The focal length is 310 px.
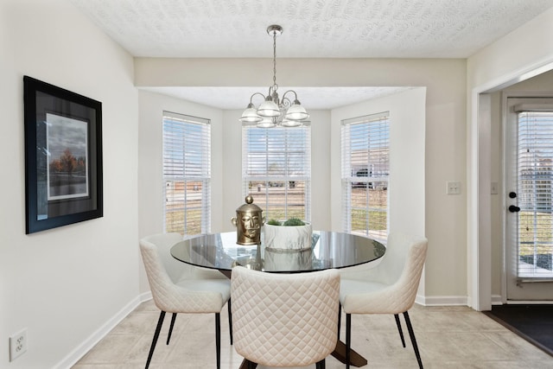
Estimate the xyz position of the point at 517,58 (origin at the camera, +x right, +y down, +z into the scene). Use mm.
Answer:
(1888, -990, 2426)

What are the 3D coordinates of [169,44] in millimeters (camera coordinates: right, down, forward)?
(-921, -1208, 2668)

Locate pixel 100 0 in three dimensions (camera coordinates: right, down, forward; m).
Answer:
(-1.15, -1.20, 2.01)

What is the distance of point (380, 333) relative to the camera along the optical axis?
2.47 metres

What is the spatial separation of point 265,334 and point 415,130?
2.55 m

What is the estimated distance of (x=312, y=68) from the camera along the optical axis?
2.99m

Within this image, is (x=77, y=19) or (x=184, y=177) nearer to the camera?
(x=77, y=19)

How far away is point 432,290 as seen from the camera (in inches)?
120

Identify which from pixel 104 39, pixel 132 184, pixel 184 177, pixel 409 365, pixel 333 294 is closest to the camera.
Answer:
pixel 333 294

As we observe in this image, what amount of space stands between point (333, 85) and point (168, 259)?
215 cm

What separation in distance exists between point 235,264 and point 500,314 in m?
2.67

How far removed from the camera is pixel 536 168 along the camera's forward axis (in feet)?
9.95

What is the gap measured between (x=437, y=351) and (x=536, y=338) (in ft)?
2.89

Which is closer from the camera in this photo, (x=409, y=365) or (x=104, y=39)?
(x=409, y=365)

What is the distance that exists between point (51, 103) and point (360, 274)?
2.34m

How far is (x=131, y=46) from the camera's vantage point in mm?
2707

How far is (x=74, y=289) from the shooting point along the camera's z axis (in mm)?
2107

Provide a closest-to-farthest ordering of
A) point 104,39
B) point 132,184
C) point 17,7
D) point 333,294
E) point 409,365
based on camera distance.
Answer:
point 333,294, point 17,7, point 409,365, point 104,39, point 132,184

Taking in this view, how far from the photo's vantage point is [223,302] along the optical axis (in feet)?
6.28

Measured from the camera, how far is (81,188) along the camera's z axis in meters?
2.17

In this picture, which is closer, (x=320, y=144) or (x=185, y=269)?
(x=185, y=269)

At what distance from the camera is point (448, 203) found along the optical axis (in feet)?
9.90

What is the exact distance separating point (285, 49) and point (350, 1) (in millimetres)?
851
